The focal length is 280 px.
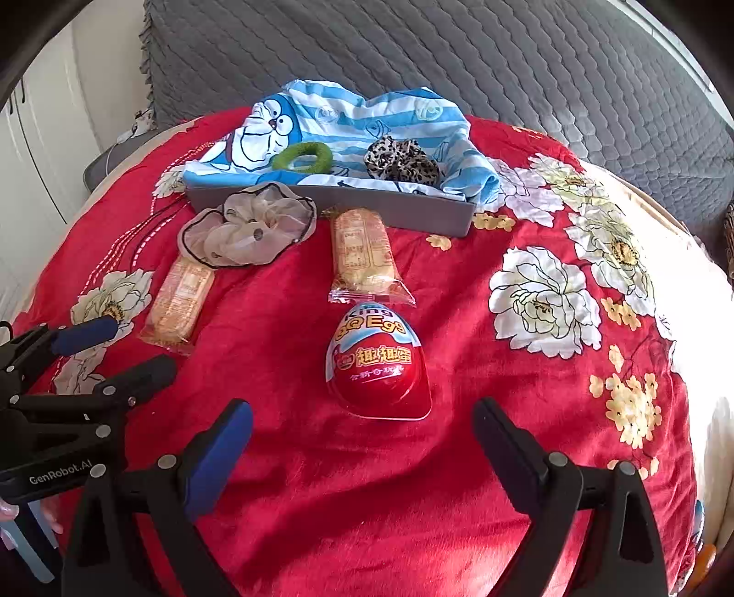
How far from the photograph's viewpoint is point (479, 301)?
0.187m

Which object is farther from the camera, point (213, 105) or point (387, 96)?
point (213, 105)

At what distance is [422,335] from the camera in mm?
177

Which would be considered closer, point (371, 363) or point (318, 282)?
point (371, 363)

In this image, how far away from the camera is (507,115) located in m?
0.455

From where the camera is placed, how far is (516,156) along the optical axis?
1.055 feet

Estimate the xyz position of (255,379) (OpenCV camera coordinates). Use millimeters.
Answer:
(-69, 37, 167)

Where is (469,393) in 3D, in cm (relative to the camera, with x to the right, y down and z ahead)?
(6.3, 4.4, 15.8)

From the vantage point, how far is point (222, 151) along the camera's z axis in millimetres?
275

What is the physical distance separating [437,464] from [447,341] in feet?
0.251

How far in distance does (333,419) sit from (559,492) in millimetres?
123

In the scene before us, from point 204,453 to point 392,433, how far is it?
10.0 centimetres

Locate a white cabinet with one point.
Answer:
(28, 161)

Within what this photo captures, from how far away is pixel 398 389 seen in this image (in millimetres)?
135

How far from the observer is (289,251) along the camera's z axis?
0.219m

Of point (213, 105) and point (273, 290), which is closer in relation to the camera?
point (273, 290)

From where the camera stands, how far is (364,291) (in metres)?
0.178

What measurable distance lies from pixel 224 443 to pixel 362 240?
0.156m
